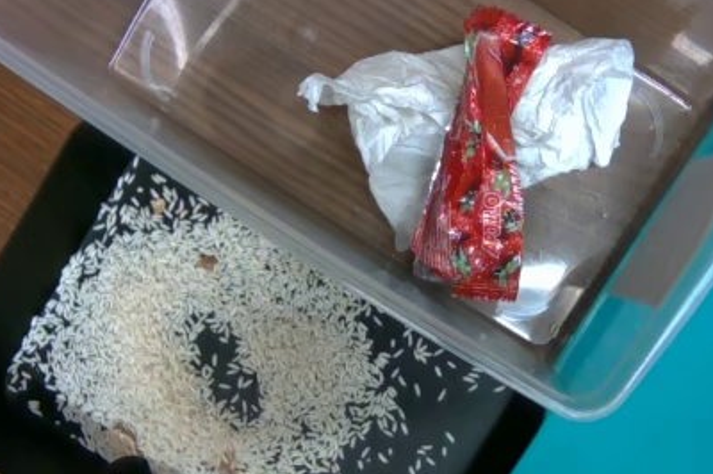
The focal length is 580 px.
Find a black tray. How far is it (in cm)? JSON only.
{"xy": [13, 442], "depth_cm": 31.2}
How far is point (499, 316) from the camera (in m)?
0.32
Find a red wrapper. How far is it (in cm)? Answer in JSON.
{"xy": [467, 232], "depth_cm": 27.0}
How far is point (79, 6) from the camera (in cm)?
27.6
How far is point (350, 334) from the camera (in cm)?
31.9
